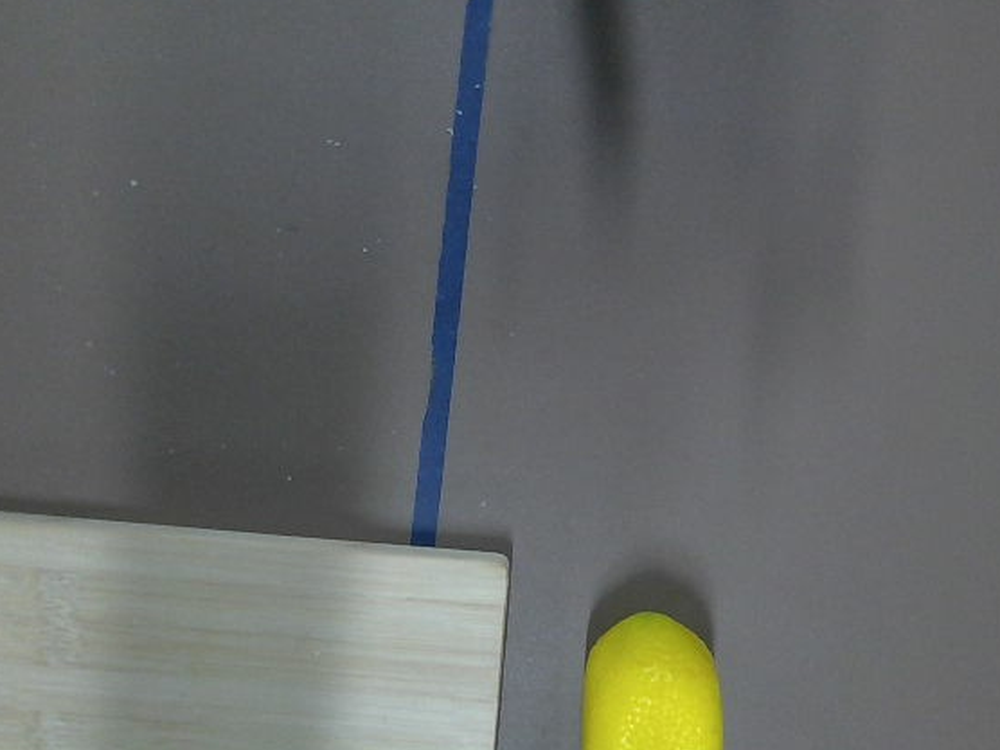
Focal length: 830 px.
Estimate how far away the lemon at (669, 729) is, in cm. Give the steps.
Physical span ~ 5.0 cm
Edges: (583, 729), (722, 729)
Span in pixels = 722 - 583 = 139 px
Depth = focal length * physical span / span in pixels = 830 * 5.0 / 139 = 29.9 cm
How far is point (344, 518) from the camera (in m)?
0.331
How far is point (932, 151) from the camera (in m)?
0.324
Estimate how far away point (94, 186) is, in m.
0.318
